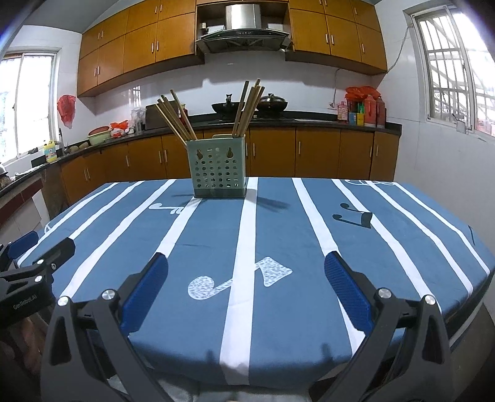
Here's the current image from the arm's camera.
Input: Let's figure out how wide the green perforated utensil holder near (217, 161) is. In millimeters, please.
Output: ~132mm
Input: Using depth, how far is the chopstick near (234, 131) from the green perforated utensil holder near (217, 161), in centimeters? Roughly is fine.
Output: ~8cm
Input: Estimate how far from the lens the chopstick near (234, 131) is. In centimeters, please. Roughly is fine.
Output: ~38cm
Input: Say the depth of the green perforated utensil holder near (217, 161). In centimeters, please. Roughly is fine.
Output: ~42cm
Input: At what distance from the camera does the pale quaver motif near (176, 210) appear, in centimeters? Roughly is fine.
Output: ~41cm
